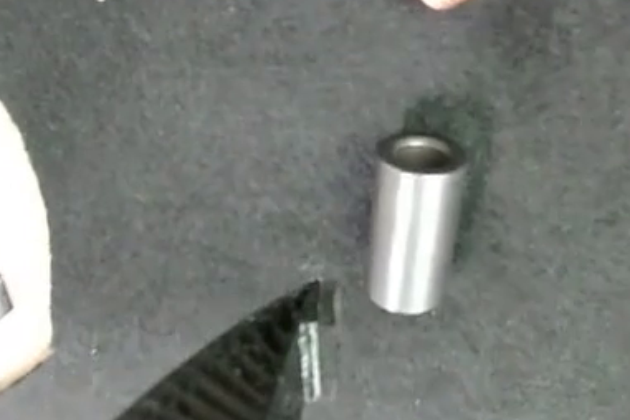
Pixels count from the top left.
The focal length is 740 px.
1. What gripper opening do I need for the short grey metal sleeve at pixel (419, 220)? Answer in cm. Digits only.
1.8
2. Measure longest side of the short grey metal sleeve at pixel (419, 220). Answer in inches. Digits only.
1.5
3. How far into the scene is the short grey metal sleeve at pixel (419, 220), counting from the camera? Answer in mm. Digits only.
143
